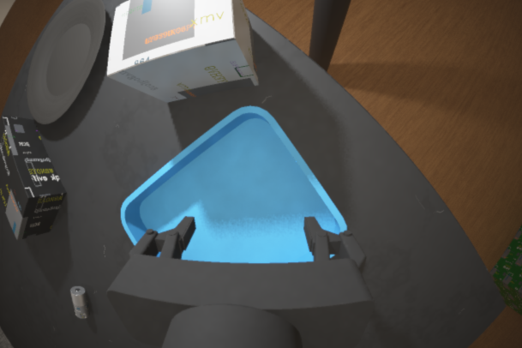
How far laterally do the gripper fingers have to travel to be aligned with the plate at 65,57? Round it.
Something like 12 inches left.

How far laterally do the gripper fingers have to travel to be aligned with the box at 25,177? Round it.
Something like 12 inches left.

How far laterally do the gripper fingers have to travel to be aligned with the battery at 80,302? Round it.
Something like 11 inches left.

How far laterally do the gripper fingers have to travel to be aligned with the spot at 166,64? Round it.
Something like 2 inches left.

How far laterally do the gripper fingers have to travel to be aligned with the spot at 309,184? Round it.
Something like 2 inches right.

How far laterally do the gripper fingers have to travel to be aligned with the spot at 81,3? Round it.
Something like 11 inches left.

